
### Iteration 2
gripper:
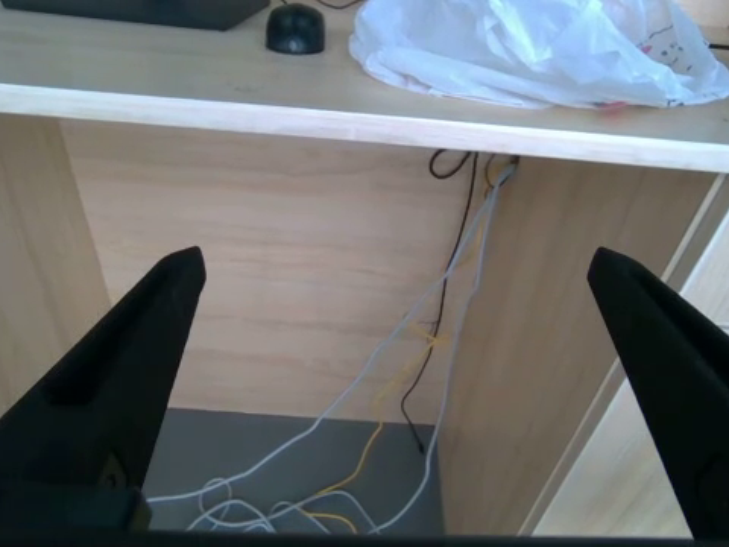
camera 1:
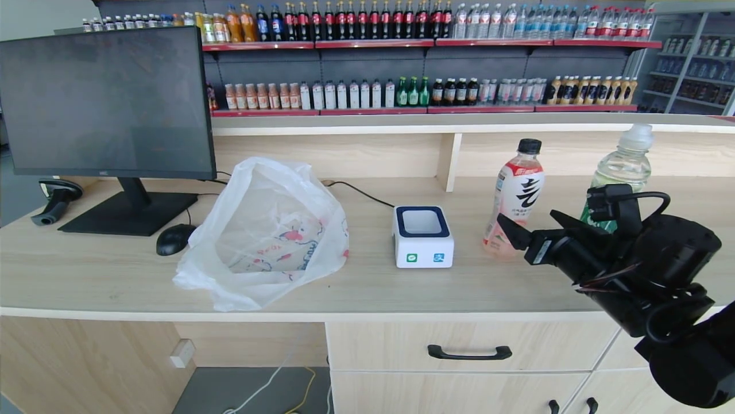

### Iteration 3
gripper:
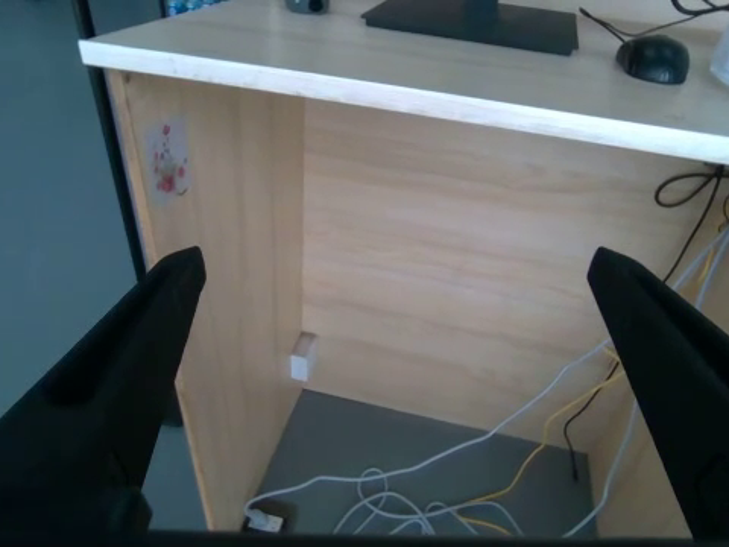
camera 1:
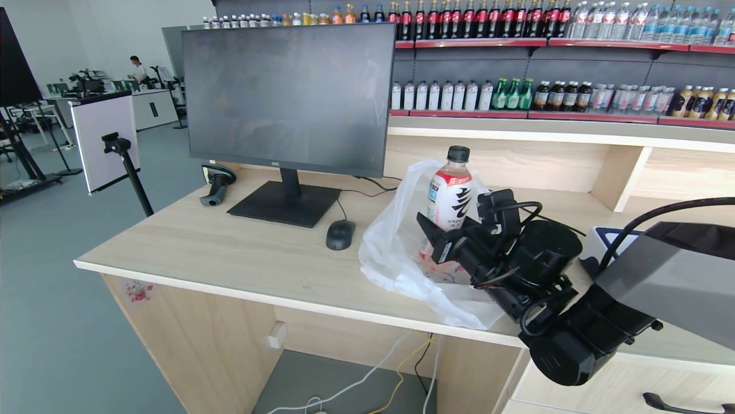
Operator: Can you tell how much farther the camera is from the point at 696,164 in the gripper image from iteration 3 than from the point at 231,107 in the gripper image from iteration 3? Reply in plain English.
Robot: I'd say 16.6 centimetres.
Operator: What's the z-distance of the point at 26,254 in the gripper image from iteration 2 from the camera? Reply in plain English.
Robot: Around 74.6 centimetres.
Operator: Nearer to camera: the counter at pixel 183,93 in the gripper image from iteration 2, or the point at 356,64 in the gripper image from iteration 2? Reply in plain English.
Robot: The counter at pixel 183,93 in the gripper image from iteration 2.
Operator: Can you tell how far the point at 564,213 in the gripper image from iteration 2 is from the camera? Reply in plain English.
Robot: It's 57.6 centimetres away.
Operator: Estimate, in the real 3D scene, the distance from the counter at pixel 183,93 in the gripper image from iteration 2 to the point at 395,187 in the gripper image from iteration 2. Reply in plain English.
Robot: Roughly 55.3 centimetres in a straight line.
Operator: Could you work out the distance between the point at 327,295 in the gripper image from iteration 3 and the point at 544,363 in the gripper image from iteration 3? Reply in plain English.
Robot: Close to 48.7 centimetres.
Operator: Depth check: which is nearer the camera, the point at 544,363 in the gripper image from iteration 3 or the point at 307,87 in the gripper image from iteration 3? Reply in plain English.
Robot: Should be the point at 307,87 in the gripper image from iteration 3.
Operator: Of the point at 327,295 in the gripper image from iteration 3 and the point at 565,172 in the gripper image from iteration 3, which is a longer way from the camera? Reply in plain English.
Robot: It's the point at 327,295 in the gripper image from iteration 3.
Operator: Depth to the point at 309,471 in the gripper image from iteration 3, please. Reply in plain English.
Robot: The point at 309,471 in the gripper image from iteration 3 sits about 110.0 centimetres away.
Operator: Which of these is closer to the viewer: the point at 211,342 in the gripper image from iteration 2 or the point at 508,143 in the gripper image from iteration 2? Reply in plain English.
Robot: It's the point at 508,143 in the gripper image from iteration 2.
